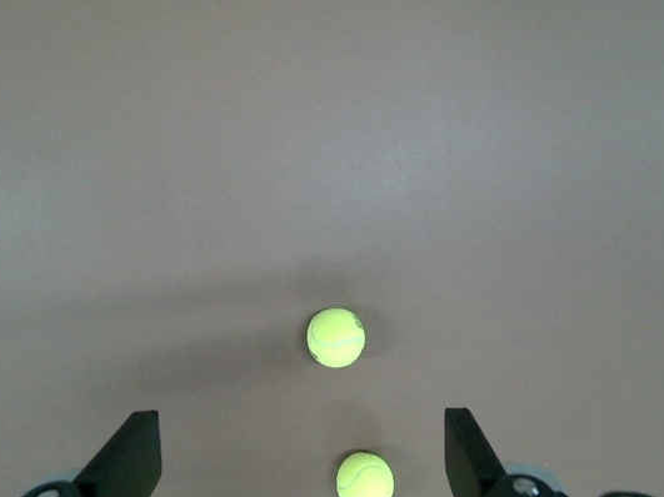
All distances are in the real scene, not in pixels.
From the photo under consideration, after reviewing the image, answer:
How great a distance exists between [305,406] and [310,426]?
0.026m

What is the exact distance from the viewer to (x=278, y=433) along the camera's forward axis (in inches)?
23.77

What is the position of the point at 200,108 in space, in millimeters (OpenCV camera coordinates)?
(-157, -169, 577)

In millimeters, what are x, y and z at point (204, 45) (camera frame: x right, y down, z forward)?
(-152, -243, 572)

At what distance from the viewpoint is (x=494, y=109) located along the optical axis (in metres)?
0.581

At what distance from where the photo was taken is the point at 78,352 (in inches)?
23.42

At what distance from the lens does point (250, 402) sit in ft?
1.971

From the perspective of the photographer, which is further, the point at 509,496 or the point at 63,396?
the point at 63,396

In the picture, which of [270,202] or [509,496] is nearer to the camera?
[509,496]

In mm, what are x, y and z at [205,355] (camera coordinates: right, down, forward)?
(-155, 131, 596)

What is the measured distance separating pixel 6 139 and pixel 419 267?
0.522 m

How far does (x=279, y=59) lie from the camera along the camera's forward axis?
0.574 m

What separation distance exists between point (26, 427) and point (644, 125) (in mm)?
848

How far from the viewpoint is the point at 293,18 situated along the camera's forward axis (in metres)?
0.571

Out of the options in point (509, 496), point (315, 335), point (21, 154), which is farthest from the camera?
point (21, 154)

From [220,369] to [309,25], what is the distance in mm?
430

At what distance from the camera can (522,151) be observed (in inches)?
23.00

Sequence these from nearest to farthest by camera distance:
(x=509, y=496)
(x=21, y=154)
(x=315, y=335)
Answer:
(x=509, y=496), (x=315, y=335), (x=21, y=154)

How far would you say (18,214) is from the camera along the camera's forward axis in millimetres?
583

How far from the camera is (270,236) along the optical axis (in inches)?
23.15

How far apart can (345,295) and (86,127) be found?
14.64 inches

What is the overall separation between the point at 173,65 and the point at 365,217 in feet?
0.965

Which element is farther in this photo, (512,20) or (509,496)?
(512,20)
